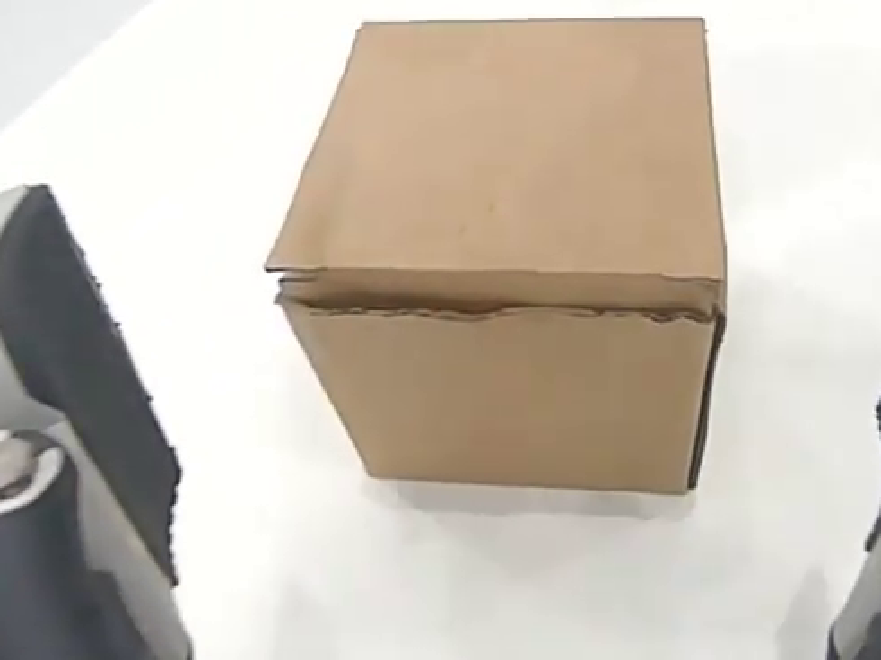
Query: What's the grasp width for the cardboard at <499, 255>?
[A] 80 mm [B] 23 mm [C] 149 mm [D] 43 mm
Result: [A]
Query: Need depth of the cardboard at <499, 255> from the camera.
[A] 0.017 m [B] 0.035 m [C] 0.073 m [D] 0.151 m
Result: [D]
